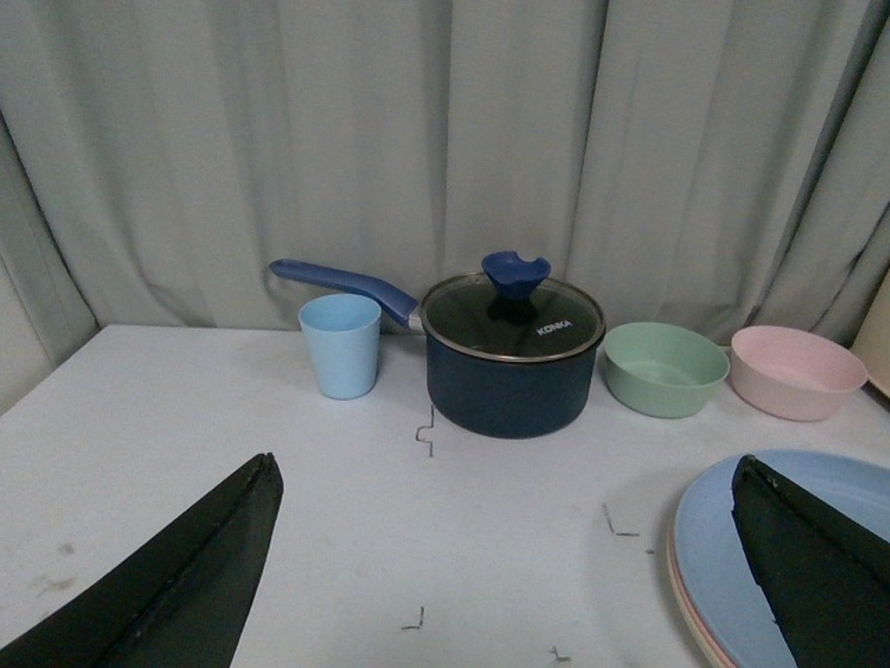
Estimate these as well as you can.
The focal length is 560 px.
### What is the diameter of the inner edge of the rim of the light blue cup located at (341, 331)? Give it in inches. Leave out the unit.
2.7

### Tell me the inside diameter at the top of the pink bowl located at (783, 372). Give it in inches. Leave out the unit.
4.5

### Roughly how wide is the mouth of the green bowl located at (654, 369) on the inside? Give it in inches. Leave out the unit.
4.5

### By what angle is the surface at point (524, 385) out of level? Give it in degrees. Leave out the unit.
83

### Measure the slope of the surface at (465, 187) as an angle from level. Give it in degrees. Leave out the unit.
82

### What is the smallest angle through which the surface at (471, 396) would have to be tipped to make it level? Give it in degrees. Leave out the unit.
84

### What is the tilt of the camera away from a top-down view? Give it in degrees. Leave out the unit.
60

